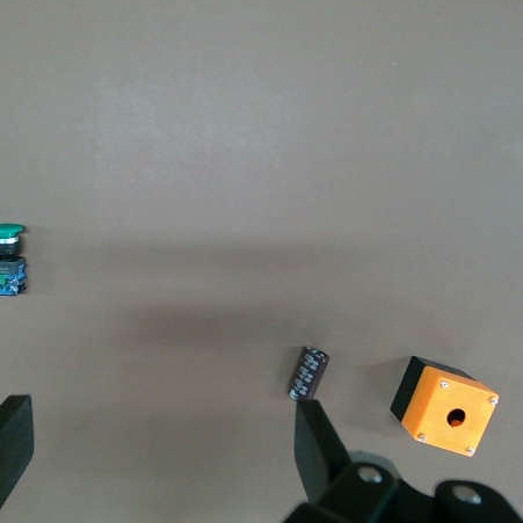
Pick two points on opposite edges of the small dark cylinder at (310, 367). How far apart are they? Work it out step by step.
Physical size ≈ 6.6 cm
Edges: (298, 400), (317, 348)
Size in the image = √((317 - 298)² + (400 - 348)²) = 55 px
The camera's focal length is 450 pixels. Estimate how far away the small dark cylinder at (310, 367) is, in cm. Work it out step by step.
Depth = focal length × physical size / size in the image = 450 × 6.6 / 55 = 54.0 cm
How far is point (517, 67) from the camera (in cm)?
49.3
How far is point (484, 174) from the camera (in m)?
0.510
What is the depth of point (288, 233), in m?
0.518
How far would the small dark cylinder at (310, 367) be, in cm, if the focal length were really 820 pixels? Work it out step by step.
Depth = focal length × physical size / size in the image = 820 × 6.6 / 55 = 98.4 cm
